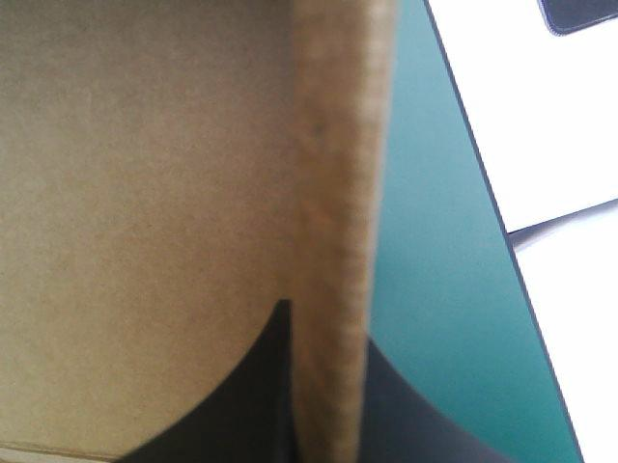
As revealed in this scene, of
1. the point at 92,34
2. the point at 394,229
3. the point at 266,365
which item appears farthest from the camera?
the point at 394,229

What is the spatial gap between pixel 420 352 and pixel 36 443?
6.53 inches

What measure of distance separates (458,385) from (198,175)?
0.16 meters

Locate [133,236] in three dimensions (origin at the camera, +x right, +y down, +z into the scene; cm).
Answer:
(-6.1, 1.0, 16.7)

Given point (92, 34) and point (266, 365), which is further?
point (92, 34)

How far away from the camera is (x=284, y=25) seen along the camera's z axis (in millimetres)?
157

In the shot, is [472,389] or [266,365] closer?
[266,365]

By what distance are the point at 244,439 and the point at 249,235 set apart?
10.6 cm

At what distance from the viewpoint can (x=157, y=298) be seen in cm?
17.0

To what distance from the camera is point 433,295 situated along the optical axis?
0.23 m

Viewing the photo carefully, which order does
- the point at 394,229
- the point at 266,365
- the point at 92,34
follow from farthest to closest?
the point at 394,229
the point at 92,34
the point at 266,365

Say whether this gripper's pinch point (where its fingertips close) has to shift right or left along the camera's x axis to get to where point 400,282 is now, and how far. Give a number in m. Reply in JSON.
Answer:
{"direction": "right", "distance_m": 0.043}

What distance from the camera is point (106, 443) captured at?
0.18 meters

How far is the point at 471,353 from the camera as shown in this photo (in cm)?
23.1

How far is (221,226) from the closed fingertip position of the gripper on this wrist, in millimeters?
60

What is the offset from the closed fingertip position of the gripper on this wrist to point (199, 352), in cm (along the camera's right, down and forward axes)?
(-4.1, 2.0, 5.1)

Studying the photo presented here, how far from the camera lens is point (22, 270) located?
0.17 meters

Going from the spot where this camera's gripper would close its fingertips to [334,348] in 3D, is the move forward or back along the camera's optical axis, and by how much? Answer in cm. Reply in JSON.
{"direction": "back", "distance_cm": 2.8}

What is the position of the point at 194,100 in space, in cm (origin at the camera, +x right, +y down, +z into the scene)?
(-3.8, -3.6, 16.0)

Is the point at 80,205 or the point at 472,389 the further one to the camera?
the point at 472,389

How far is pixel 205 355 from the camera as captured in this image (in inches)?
6.82

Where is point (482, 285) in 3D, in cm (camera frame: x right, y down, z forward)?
(8.4, 3.6, 23.0)

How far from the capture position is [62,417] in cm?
17.9

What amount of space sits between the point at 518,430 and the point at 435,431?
0.20 meters

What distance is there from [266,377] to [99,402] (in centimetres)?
12.5

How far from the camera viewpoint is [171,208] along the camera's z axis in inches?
6.51

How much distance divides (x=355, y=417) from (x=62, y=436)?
0.16 m
